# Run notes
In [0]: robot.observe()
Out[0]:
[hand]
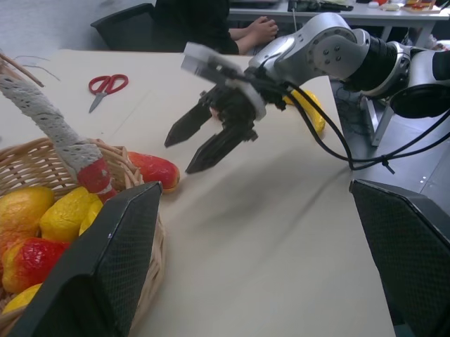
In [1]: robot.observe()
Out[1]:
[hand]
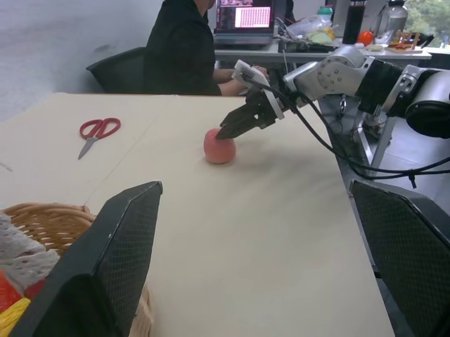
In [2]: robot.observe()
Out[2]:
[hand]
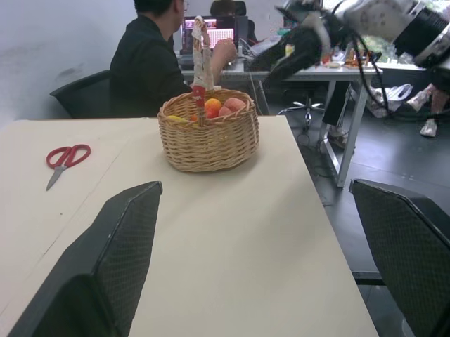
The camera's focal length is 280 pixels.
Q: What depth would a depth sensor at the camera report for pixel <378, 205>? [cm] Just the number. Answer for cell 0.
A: 8.6
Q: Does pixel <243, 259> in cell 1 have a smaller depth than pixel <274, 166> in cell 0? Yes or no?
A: yes
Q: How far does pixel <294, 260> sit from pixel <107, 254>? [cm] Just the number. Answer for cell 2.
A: 32.5
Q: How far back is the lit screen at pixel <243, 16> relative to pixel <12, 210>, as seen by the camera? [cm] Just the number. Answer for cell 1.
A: 121.0
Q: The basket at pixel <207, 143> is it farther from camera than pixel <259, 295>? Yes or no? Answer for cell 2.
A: yes
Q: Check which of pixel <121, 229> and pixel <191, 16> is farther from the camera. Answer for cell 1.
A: pixel <191, 16>
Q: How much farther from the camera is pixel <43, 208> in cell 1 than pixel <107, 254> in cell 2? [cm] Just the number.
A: 21.9
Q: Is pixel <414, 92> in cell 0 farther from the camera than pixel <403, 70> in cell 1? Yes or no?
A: no
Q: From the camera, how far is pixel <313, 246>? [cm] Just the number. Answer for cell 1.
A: 34.9
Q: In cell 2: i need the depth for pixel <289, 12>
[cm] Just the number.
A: 37.8
